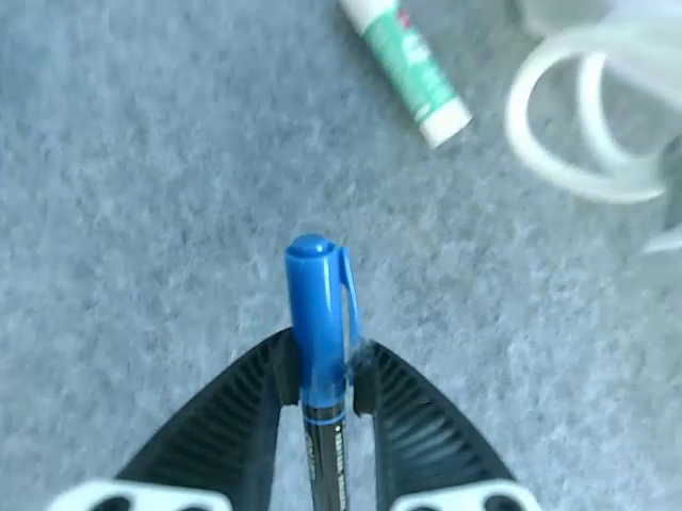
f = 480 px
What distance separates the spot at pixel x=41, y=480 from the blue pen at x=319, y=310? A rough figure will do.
0.16 m
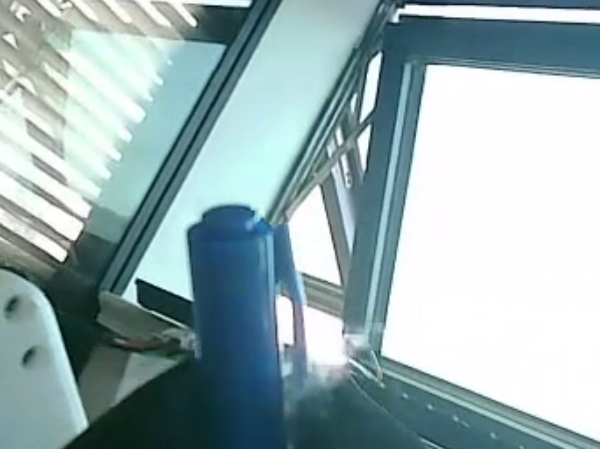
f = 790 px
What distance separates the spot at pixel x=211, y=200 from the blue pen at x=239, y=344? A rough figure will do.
0.73 m
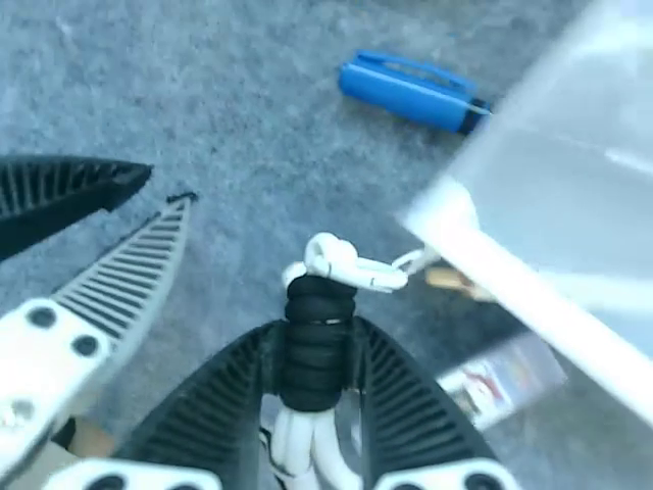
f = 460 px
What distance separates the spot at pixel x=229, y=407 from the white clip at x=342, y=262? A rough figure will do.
0.04 m
